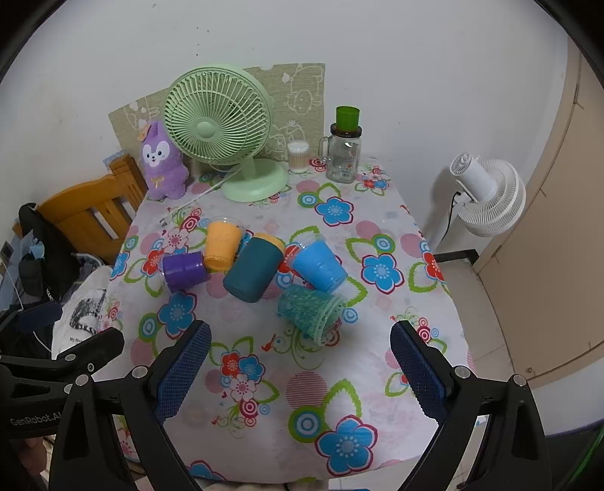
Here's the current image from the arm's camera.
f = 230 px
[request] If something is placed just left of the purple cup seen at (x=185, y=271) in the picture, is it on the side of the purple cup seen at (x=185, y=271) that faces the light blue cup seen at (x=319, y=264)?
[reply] no
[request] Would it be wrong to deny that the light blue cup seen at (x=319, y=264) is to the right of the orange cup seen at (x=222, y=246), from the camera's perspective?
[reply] yes
